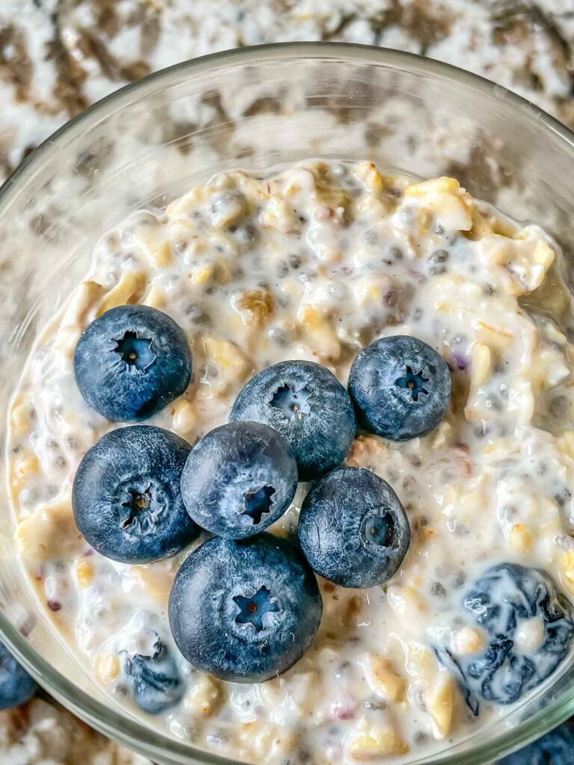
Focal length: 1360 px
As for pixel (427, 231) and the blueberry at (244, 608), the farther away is pixel (427, 231).
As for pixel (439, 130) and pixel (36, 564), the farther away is pixel (439, 130).
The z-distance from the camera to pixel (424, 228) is 18.4 cm.
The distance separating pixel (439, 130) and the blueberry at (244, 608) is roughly 8.3 cm.
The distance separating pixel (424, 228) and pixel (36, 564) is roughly 6.8 cm.
